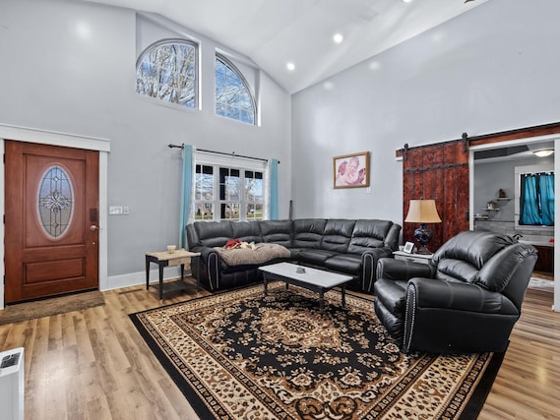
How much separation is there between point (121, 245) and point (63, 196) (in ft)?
3.29

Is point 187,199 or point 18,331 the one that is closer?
point 18,331

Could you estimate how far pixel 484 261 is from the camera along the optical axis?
7.65 ft

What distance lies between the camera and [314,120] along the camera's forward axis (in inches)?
238

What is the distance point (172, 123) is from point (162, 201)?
135 centimetres

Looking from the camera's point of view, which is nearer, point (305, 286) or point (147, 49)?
point (305, 286)

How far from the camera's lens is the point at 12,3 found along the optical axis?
350cm

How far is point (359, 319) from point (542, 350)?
5.03ft

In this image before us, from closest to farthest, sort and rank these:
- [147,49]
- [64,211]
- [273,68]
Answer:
[64,211] → [147,49] → [273,68]

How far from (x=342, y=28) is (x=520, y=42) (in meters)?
2.47

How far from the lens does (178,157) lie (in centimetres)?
484

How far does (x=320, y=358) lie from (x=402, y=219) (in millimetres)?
3127

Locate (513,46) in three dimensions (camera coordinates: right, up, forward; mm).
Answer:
(3024, 2116, 3427)

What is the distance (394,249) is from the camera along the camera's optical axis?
421cm

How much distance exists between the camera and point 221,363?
6.96 ft

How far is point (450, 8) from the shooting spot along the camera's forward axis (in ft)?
12.4

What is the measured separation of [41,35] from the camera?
368 centimetres

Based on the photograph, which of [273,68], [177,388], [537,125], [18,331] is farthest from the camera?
[273,68]

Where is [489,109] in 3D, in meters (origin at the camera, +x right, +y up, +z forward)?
(2.88, 1.38, 3.65)

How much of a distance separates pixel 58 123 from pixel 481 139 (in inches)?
227

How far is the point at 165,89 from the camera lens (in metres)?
4.89

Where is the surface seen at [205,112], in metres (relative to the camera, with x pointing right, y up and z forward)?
(-1.38, 1.82, 5.14)

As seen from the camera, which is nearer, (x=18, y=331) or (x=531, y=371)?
(x=531, y=371)
